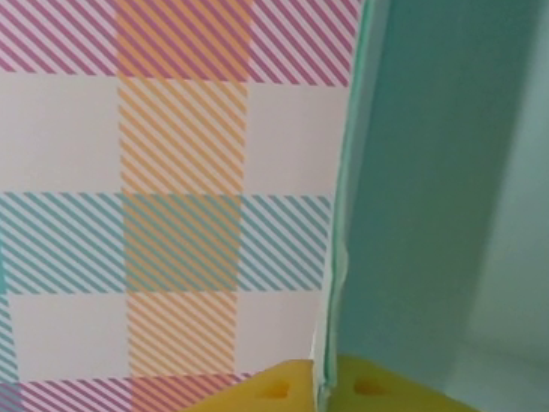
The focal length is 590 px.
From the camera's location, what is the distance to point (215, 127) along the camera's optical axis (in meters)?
0.420

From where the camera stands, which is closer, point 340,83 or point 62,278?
point 340,83

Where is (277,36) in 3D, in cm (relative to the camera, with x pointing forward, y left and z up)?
(39.4, -0.2, 11.4)

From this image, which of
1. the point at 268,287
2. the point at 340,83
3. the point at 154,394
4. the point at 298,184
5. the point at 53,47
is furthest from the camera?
the point at 154,394

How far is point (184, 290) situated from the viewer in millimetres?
483

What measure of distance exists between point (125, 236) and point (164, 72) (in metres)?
0.131

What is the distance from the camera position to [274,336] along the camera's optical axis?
0.513 meters

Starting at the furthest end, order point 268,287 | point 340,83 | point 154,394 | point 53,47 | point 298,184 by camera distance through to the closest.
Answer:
point 154,394 → point 268,287 → point 298,184 → point 340,83 → point 53,47

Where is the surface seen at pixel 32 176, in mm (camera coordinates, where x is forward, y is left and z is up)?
(424, 169, 21)

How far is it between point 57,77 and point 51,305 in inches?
7.26

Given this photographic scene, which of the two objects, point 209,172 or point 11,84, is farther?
point 209,172

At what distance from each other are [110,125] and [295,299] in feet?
0.674

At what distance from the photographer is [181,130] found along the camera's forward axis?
0.419m

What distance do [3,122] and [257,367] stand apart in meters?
0.286

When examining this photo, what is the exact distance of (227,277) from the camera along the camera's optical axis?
0.480m

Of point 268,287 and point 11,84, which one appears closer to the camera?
point 11,84

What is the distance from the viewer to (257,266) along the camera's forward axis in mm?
479

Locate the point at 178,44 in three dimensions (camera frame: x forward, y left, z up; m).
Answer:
(0.390, 0.063, 0.107)

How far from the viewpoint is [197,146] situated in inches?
16.76

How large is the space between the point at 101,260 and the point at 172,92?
0.477 ft

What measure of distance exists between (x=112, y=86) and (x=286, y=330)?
0.247m

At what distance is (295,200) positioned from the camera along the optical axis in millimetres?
454

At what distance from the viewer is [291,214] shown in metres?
0.459
